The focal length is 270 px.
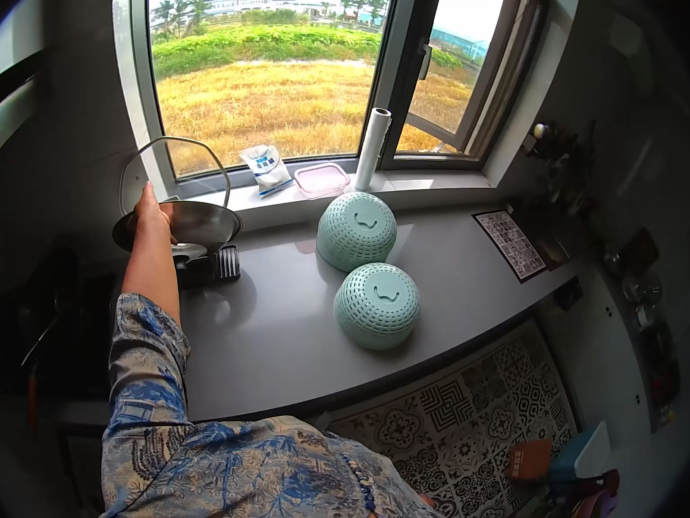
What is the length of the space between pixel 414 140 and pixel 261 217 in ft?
13.245

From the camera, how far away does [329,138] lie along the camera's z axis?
3.561m

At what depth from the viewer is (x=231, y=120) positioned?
395.6 centimetres

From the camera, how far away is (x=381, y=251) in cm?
76.6

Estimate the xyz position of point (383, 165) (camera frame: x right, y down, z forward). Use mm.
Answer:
(155, -366, 998)

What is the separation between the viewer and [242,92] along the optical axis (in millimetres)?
4991

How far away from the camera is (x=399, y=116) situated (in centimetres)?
81.3

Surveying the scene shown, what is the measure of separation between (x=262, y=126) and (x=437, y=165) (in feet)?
12.531

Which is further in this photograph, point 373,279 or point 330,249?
point 330,249

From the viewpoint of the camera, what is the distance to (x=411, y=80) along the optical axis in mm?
701

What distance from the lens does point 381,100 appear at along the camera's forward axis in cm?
77.9

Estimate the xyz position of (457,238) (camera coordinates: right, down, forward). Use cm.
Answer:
(71.8, -12.9, 158.3)

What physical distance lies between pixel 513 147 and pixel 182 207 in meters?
1.338

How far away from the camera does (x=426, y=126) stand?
1.198 m

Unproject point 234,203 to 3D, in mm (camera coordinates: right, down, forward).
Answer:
(-335, -171, 749)

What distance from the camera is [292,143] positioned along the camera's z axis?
134.48 inches

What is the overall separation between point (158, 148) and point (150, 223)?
45.2cm

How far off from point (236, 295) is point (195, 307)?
141 mm

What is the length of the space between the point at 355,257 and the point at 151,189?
55.0cm
